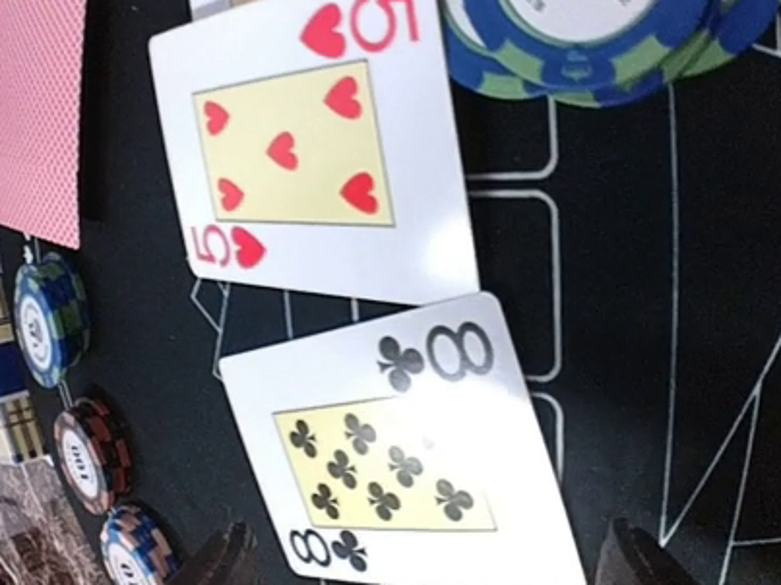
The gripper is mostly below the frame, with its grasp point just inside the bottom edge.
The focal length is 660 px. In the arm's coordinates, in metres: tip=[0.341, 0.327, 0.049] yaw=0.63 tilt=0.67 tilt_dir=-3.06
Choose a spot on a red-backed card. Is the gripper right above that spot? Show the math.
Red-backed card: pixel (39, 18)
Going straight down, the gripper lands at: (520, 487)
Gap right in the picture ≈ -0.171 m
Gap up in the picture ≈ 0.111 m
Picture right, in the arm's axes = (cos(yaw), sin(yaw)) = (cos(0.63), sin(0.63)) = (0.808, 0.589)
Picture up, in the arm's axes = (-sin(yaw), cos(yaw)) = (-0.589, 0.808)
Move = gap right * picture right + gap up * picture up = -0.171 * (0.808, 0.589) + 0.111 * (-0.589, 0.808) = (-0.204, -0.011) m
Goal = tip + move = (0.341, 0.327) + (-0.204, -0.011) = (0.137, 0.316) m
Length of the move = sqrt((-0.204)^2 + (-0.011)^2) = 0.204 m
Lined up (within 0.02 m)? 0.204 >= 0.02, so no
